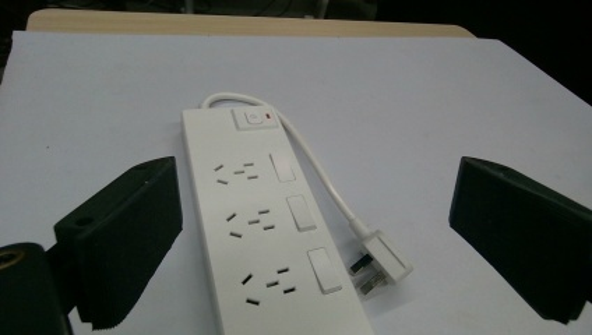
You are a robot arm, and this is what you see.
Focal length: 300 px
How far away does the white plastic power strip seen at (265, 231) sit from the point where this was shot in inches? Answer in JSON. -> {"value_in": 8.2}
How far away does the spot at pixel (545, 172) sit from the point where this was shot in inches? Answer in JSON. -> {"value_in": 14.3}
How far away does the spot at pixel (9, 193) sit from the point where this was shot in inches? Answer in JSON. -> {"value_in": 8.3}
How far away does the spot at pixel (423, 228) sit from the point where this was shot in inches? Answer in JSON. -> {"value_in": 10.6}
